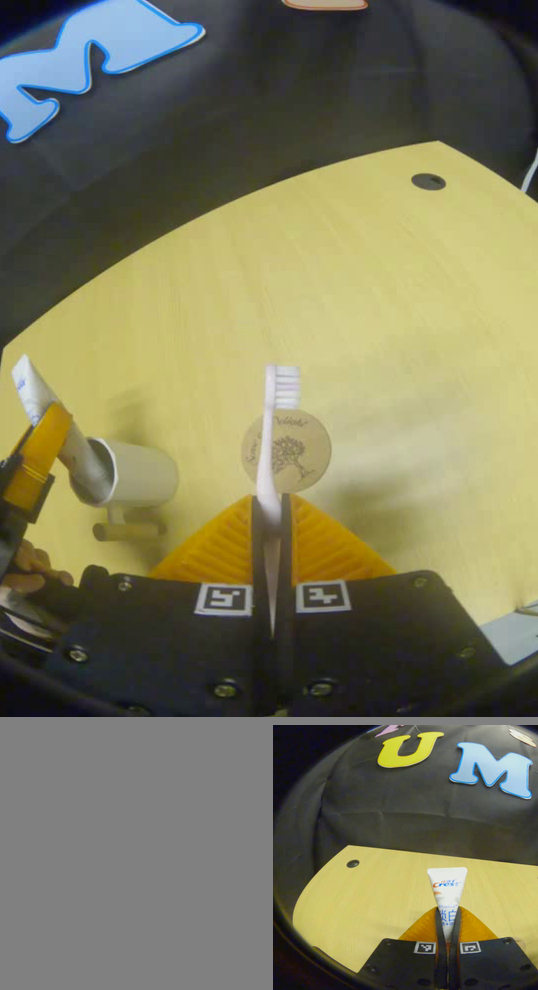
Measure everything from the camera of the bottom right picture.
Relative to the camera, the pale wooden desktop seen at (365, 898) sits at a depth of 33.0 centimetres.
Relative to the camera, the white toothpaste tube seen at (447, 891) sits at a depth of 12.6 centimetres.
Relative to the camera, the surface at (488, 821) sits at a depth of 40.9 centimetres.
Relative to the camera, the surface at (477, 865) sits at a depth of 45.3 centimetres.
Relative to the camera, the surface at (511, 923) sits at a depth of 18.4 centimetres.
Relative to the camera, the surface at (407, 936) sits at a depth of 8.5 centimetres.
